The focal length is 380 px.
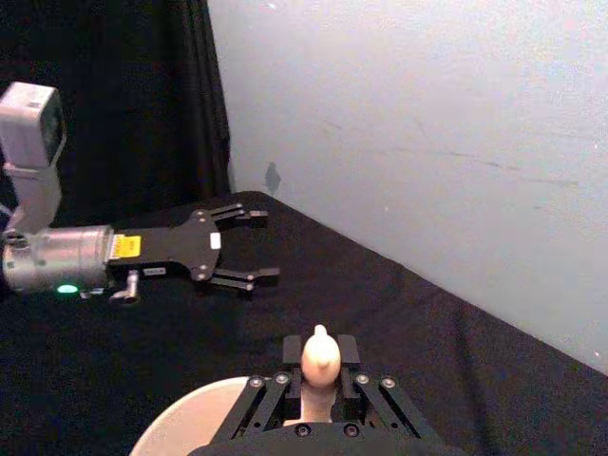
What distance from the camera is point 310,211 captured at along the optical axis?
0.72 m

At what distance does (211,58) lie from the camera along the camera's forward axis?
866 mm

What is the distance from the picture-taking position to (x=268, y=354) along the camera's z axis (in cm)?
39.7

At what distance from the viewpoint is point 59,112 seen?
24.9cm

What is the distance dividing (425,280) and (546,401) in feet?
0.66

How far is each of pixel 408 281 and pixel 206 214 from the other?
28.6 cm

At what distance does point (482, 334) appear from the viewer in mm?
407

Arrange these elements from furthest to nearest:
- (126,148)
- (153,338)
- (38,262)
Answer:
1. (126,148)
2. (153,338)
3. (38,262)

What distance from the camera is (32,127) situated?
21.7cm

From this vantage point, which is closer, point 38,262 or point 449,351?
point 38,262

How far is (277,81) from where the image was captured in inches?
27.30

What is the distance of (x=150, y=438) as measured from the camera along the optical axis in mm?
239

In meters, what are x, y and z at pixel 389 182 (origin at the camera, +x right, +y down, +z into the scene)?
(0.125, -0.065, 0.533)

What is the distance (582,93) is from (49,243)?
0.47 m

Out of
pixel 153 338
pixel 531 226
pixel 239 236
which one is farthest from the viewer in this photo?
pixel 239 236

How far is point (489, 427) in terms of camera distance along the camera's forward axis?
1.012 ft

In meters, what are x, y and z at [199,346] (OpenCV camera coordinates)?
(-0.113, 0.130, 0.412)

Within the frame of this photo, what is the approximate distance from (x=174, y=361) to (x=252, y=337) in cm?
8.6

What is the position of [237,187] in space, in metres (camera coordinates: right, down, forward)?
(-0.171, -0.107, 0.987)

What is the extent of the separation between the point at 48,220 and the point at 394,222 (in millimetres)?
420

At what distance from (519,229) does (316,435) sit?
0.38 m

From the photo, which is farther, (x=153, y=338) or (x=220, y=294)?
(x=153, y=338)

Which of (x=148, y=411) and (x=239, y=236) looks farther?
(x=239, y=236)
